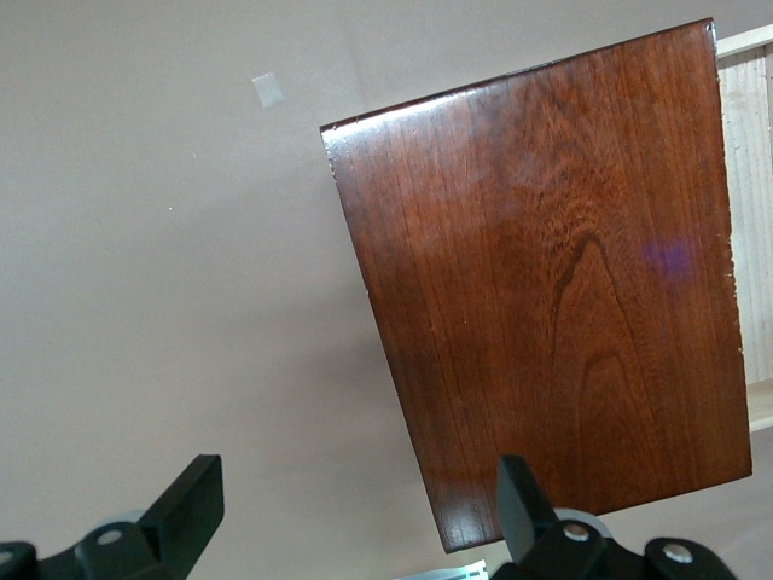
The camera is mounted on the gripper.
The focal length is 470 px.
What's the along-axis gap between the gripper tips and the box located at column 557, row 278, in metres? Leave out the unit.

0.168

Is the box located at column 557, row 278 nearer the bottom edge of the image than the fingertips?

no

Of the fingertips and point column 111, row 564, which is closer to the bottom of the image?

point column 111, row 564

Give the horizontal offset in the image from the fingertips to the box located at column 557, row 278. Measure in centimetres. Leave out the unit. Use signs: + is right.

12.7

